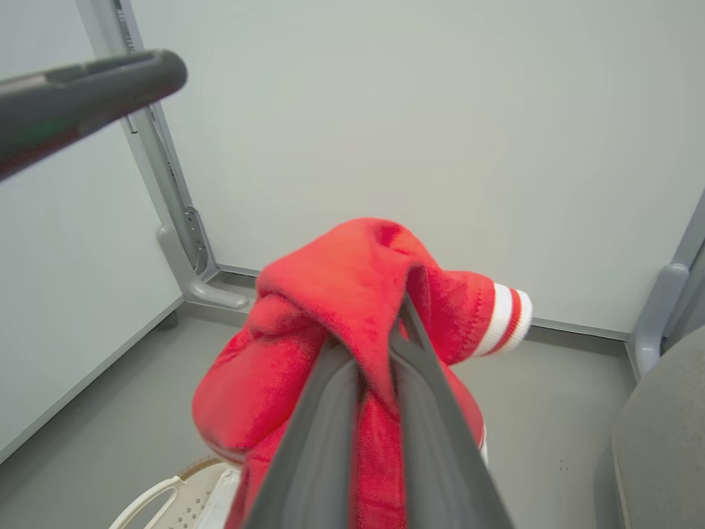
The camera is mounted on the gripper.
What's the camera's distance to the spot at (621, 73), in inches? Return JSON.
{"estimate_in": 17.7}
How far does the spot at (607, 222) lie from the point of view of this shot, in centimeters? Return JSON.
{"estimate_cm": 54.6}
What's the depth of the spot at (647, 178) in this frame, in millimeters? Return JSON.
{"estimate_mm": 497}
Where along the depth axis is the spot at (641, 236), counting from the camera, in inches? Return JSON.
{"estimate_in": 21.2}
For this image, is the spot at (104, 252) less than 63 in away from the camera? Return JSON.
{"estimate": true}
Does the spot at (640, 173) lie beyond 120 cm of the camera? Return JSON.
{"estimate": false}
